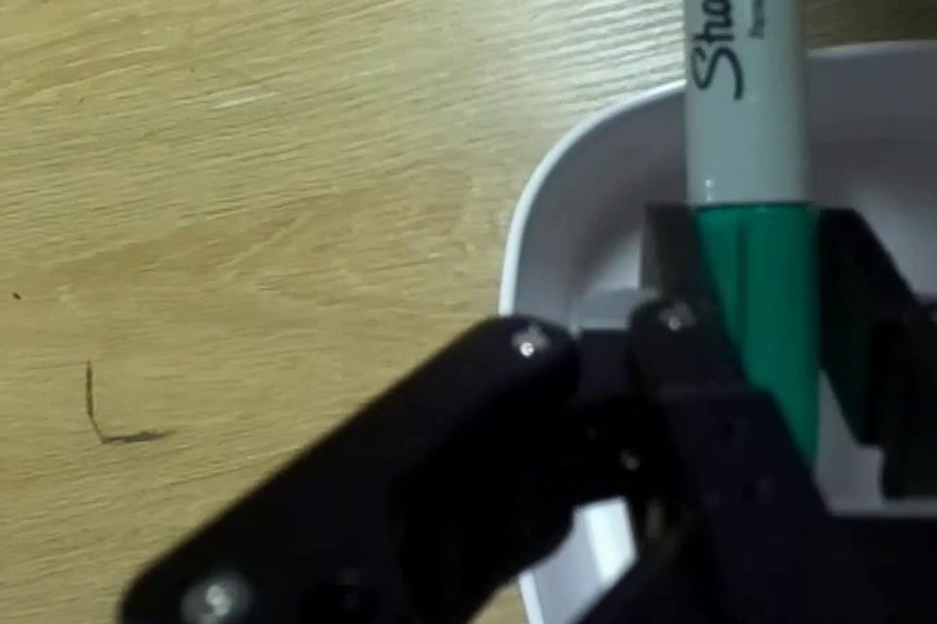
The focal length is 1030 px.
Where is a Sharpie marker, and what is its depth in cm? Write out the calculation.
Pixel: (742, 0)
Edges: (686, 85), (802, 76)
Size in pixels = sqrt((802 - 686)^2 + (85 - 76)^2) = 116 px
Real size ≈ 1.9 cm
Depth = focal length * real size / size in pixels = 1030 * 1.9 / 116 = 16.9 cm
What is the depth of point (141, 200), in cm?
35.3
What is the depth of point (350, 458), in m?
0.098
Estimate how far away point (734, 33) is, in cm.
17.0
